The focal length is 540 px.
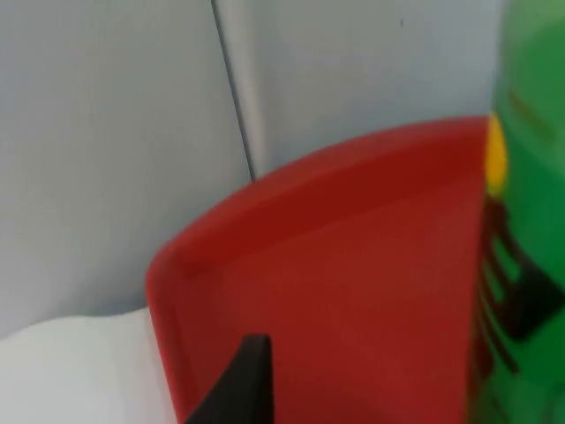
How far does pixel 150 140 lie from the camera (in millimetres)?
259

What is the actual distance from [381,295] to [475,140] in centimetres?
12.2

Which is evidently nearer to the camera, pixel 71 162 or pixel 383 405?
pixel 383 405

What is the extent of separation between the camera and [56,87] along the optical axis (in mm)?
222

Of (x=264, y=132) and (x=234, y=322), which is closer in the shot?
(x=234, y=322)

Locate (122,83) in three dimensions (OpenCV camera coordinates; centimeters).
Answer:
(-7.1, -6.1, 23.8)

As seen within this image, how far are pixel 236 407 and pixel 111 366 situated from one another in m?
0.171

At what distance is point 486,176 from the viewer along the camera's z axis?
30.3 centimetres

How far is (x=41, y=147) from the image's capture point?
9.08 inches

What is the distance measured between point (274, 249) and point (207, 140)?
0.066m

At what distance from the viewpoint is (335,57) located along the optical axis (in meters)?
0.299

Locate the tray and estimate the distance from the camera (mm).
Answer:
[353, 266], 261 mm

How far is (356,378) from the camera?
0.694ft

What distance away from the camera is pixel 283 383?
214mm

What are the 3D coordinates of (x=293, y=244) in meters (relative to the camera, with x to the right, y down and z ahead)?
(0.004, 0.012, 0.280)

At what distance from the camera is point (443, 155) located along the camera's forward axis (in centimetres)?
30.8

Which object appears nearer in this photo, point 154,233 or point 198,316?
point 198,316

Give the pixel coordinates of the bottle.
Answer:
(530, 222)

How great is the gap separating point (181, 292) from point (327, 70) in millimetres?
146
